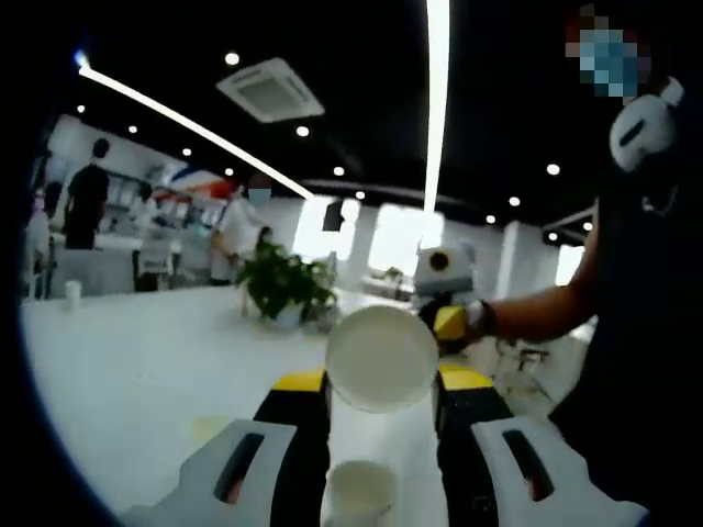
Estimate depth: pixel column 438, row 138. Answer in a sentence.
It's roughly 2.19 meters from the lens.
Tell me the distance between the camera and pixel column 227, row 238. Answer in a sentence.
The depth is 1.30 meters.
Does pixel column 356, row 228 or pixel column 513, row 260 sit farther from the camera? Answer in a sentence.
That would be pixel column 356, row 228.
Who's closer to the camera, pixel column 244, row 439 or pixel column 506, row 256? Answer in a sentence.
The closer one is pixel column 244, row 439.
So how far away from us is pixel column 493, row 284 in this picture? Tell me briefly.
Close to 4.76 meters.
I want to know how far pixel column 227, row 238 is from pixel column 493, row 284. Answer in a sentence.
It's about 5.04 meters.
